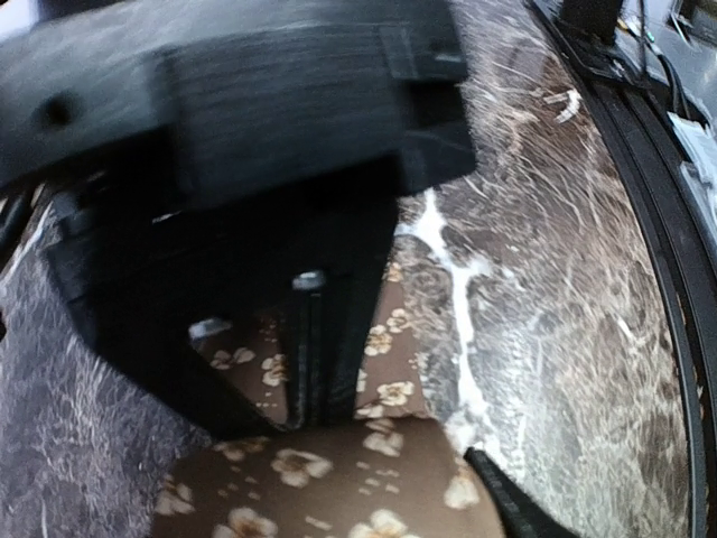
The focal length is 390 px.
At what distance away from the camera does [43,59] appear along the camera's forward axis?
0.021 meters

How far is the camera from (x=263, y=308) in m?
0.066

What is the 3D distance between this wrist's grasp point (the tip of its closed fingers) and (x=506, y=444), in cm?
5.2

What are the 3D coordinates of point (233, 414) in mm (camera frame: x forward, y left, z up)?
(72, 23, -29)

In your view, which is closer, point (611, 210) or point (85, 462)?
point (85, 462)

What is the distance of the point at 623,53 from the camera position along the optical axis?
0.257m

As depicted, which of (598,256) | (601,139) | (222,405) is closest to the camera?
(222,405)

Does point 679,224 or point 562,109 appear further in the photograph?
point 562,109

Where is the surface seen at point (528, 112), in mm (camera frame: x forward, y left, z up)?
(208, -112, 98)

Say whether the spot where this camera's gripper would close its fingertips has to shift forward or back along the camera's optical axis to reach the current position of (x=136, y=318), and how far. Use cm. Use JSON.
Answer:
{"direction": "back", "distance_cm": 4.0}

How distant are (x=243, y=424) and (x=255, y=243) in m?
0.040

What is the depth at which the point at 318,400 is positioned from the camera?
9.2 cm

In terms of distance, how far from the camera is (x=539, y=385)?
0.119 m

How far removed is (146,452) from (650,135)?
13.21 inches

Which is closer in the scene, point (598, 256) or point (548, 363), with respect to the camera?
point (548, 363)

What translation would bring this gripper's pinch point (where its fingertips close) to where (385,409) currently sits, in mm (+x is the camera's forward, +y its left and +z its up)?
(21, -9, 11)

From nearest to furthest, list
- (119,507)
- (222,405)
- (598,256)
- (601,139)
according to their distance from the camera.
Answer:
(222,405)
(119,507)
(598,256)
(601,139)

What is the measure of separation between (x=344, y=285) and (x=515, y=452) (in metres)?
0.084

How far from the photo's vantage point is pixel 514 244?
15.3cm

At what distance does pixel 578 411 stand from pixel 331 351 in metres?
0.094

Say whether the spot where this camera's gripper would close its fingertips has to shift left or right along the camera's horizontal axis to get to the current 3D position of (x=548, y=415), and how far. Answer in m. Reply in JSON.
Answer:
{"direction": "right", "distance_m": 0.066}

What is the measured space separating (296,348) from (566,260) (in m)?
0.124

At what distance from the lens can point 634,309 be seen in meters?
0.132

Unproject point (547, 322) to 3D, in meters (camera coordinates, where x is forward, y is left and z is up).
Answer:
(0.133, -0.076, -0.020)

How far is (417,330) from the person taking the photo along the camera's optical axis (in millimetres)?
134

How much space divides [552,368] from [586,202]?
94 millimetres

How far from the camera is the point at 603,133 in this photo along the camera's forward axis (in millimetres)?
198
